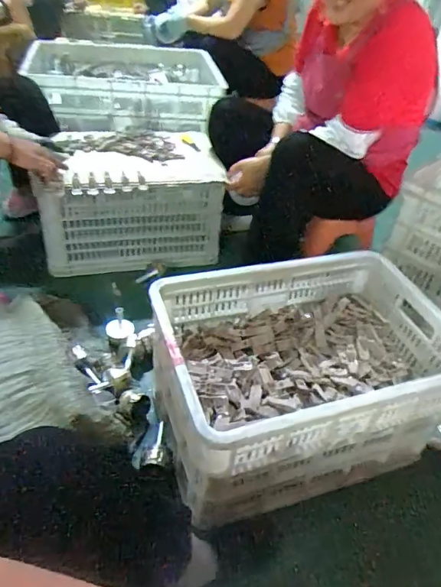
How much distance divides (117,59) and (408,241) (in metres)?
1.576

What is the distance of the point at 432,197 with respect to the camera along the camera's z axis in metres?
1.146

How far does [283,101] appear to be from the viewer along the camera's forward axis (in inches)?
56.26

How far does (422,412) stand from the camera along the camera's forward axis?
840 millimetres

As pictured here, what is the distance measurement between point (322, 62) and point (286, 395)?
0.904 metres

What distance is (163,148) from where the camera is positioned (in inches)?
57.70

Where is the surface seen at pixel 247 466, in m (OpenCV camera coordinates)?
(0.044, 0.278, 0.709)

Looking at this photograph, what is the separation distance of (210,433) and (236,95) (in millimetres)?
1343

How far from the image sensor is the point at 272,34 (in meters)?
2.311

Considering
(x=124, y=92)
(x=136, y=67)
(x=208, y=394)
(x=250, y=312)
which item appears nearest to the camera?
(x=208, y=394)

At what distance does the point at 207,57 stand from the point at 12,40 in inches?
39.98

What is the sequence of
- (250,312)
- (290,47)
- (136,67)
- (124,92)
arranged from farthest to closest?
(290,47) > (136,67) > (124,92) > (250,312)

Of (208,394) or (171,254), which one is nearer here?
(208,394)

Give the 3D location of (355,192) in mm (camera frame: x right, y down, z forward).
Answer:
(417, -313, 1369)

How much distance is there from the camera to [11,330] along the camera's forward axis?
97.4 cm

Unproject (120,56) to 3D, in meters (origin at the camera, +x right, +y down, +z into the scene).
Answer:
(-0.468, -1.110, 2.076)

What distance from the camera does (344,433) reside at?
2.545 ft

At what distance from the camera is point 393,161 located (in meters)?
1.317

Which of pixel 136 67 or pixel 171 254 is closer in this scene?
pixel 171 254

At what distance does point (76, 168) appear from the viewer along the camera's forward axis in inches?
50.44

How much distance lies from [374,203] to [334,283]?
0.502 m

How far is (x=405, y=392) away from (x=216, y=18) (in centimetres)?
231.9

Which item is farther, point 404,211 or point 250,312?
point 404,211
